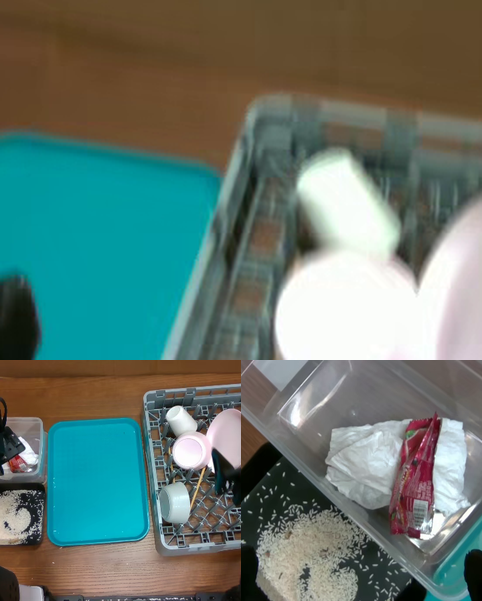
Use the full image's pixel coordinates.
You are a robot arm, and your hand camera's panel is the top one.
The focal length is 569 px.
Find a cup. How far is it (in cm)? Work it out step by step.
Position in the image: (346, 202)
Opposite edges: (311, 232), (379, 188)
Span in pixels = sqrt((379 - 311)**2 + (232 - 188)**2) = 81 px
True span ~ 6.9 cm
Depth = focal length * true span / span in pixels = 569 * 6.9 / 81 = 48.5 cm
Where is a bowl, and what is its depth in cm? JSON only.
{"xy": [346, 325], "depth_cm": 39.9}
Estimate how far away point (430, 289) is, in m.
0.46
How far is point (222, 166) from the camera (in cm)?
64.8
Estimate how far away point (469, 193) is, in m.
0.59
